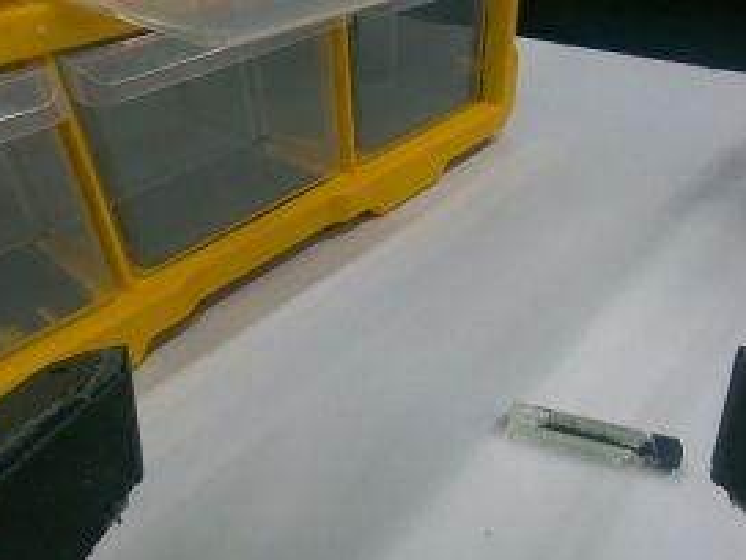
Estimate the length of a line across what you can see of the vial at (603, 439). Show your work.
Actual size ~ 5.3 cm
Endpoints: (507, 417), (681, 458)
Size in pixels = sqrt((681 - 507)**2 + (458 - 417)**2) = 179 px
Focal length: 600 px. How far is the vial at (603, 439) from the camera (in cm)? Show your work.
Distance = focal length * actual size / size in pixels = 600 * 5.3 / 179 = 17.8 cm
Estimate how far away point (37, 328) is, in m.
0.202
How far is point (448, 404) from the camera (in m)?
0.210
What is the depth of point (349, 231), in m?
0.296
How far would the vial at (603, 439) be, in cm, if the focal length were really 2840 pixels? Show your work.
Distance = focal length * actual size / size in pixels = 2840 * 5.3 / 179 = 84.1 cm
